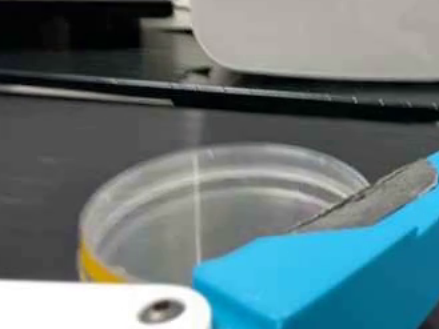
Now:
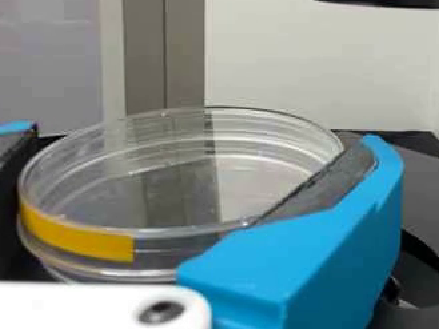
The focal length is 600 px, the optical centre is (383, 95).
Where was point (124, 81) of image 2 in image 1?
out of view
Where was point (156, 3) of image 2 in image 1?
out of view
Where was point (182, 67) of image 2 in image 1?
out of view
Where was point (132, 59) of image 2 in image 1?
out of view
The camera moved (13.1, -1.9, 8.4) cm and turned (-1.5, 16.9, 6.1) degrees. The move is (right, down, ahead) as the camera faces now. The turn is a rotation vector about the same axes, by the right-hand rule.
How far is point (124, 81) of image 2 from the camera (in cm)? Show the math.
Match in image 1: out of view, so can't triangulate
Depth ~ 27.9 cm
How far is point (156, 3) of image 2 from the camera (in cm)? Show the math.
Match in image 1: out of view, so can't triangulate
Depth ~ 28.2 cm
